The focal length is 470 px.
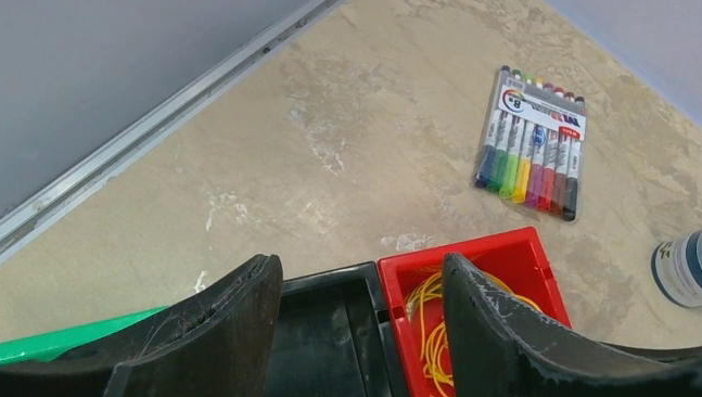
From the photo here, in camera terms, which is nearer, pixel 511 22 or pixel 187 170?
pixel 187 170

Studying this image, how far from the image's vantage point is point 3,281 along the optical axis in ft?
1.090

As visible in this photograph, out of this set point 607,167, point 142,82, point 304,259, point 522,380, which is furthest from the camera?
point 607,167

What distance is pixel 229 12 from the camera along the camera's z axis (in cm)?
42.0

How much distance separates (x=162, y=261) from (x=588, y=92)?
17.46 inches

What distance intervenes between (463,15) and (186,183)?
0.331 m

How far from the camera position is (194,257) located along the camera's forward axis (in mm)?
357

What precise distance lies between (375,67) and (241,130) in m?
0.142

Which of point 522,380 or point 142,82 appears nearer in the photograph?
point 522,380

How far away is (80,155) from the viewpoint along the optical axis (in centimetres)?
39.3

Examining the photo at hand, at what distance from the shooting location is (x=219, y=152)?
1.274 ft

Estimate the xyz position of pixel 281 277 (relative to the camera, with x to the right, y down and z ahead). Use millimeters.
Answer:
(-22, 25, 151)

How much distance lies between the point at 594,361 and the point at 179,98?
0.415 metres

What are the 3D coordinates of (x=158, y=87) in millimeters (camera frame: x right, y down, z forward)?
(-167, -97, 415)

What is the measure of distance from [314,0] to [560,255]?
0.351 m

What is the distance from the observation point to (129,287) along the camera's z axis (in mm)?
342

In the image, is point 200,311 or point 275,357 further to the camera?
point 275,357

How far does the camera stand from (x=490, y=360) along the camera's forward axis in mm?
85

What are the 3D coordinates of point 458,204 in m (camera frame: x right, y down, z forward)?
(0.095, 0.005, 0.407)

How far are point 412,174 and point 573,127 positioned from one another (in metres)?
0.173

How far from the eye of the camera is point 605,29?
501 millimetres

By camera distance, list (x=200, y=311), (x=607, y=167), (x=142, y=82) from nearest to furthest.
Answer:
(x=200, y=311) → (x=142, y=82) → (x=607, y=167)

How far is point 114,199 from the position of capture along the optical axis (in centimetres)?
36.2
